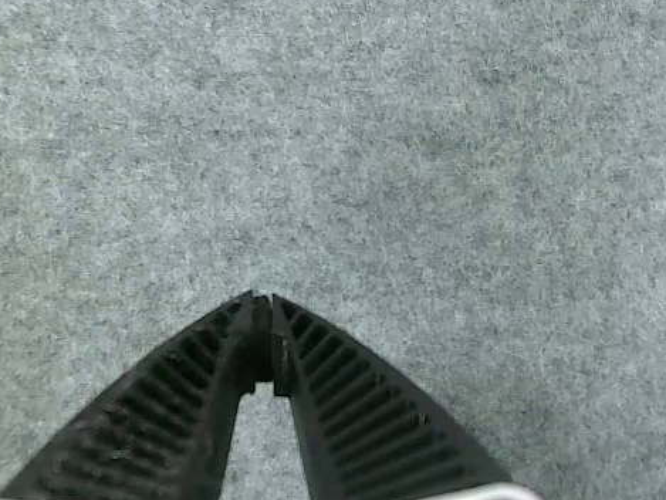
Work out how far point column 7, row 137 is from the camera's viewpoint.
Around 19.3 centimetres
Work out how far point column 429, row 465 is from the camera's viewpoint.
Around 9.0 centimetres
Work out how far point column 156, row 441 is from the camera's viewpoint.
Around 9.3 centimetres
